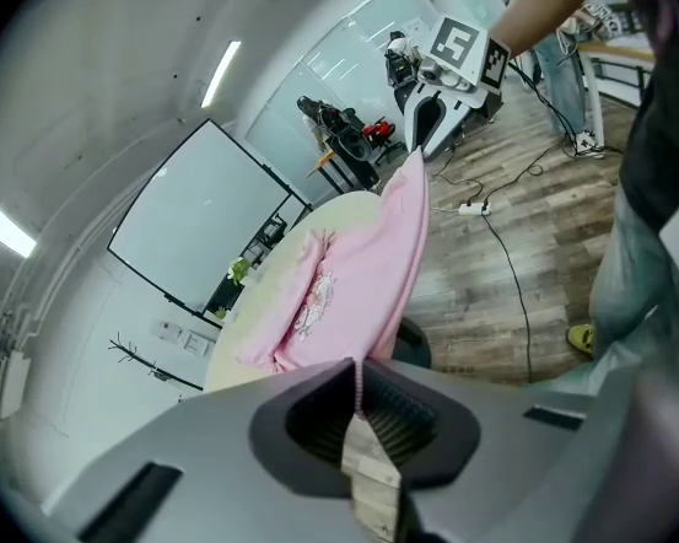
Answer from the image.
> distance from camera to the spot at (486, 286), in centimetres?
78.1 centimetres
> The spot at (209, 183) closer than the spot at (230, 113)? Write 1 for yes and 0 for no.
1
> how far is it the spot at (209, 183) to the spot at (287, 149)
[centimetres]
332.2 centimetres
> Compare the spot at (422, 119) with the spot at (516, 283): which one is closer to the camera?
the spot at (422, 119)
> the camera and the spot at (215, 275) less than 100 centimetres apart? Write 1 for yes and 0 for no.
0
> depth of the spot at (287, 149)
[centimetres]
367.8 centimetres
